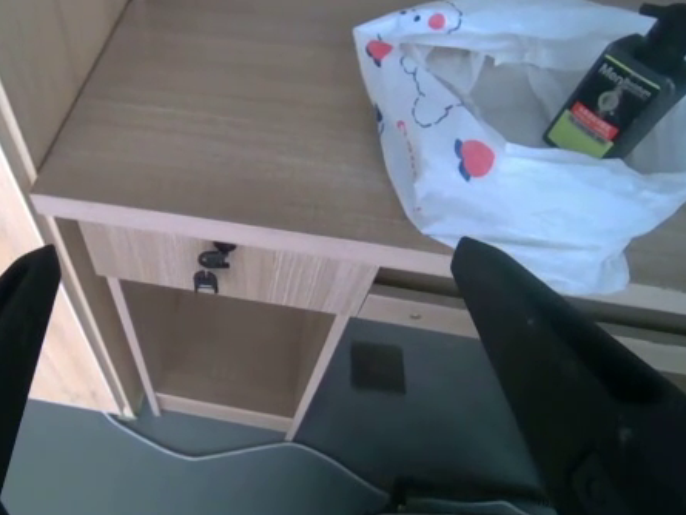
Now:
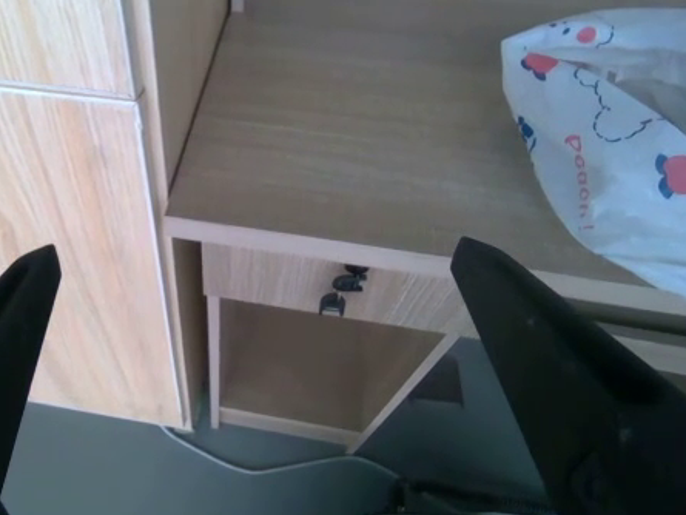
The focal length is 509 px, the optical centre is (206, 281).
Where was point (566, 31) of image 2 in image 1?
[417, 18]
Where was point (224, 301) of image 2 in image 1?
[123, 282]
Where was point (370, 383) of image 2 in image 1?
[301, 369]
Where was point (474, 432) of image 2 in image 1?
[412, 420]
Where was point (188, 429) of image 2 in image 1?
[130, 416]
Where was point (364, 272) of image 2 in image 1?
[231, 249]
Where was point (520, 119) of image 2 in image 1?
[375, 103]
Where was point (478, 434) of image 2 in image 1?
[417, 421]
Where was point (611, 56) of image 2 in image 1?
[474, 41]
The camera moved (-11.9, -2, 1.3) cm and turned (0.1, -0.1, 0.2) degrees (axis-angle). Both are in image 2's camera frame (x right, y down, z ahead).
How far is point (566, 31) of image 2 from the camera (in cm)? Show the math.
In image 1: (417, 18)
Lens distortion: small
Corrected for the turn = (417, 18) rotated by (-0.1, 0.1, -0.2) degrees = (417, 18)
Shift in x = 417 - 566 = -149 px
Pixels from centre = 417 - 206 = 211 px
Depth = (focal length * move right - pixels from centre * move ahead) / shift = (509 * (-11.9) - 211 * 1.3) / (-149) = (-6057.1 - 274.3) / (-149) = -6331.4 / (-149) = 42.5 cm
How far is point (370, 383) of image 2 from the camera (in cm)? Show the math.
In image 1: (301, 369)
Lens distortion: small
Corrected for the turn = (301, 369) rotated by (-0.1, 0.1, -0.2) degrees = (302, 370)
Shift in x = 302 - 370 = -68 px
Pixels from centre = 302 - 206 = 96 px
Depth = (focal length * move right - pixels from centre * move ahead) / shift = (509 * (-11.9) - 96 * 1.3) / (-68) = (-6057.1 - 124.8) / (-68) = -6181.9 / (-68) = 90.9 cm
